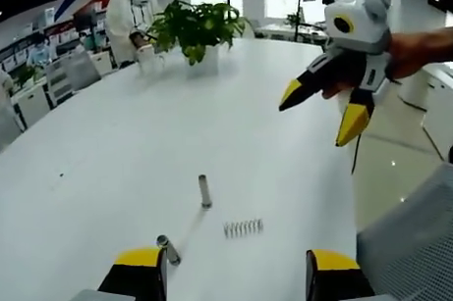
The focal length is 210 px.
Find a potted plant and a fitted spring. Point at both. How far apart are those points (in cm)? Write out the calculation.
Potted plant: pixel (204, 26), depth ≈ 63.6 cm
Fitted spring: pixel (247, 227), depth ≈ 27.4 cm
Difference across the image ≈ 57.9 cm
Depth difference = 63.6 − 27.4 = 36.2 cm
Total distance = √(difference across the image² + depth difference²) = √(57.9² + 36.2²) = 68.3 cm
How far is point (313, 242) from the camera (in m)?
0.251
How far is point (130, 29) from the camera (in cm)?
112.4
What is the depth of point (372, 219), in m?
1.147
